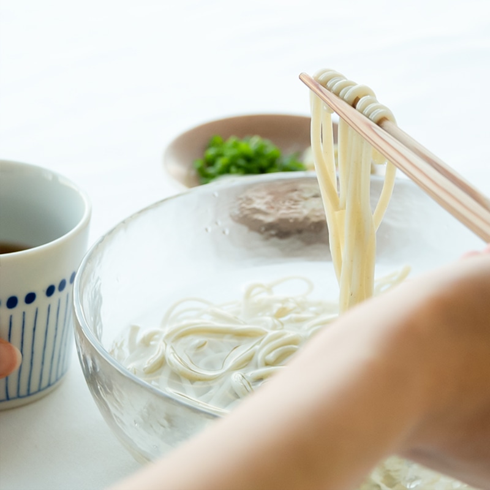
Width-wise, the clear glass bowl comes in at 19.5 centimeters.
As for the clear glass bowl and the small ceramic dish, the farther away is the small ceramic dish.
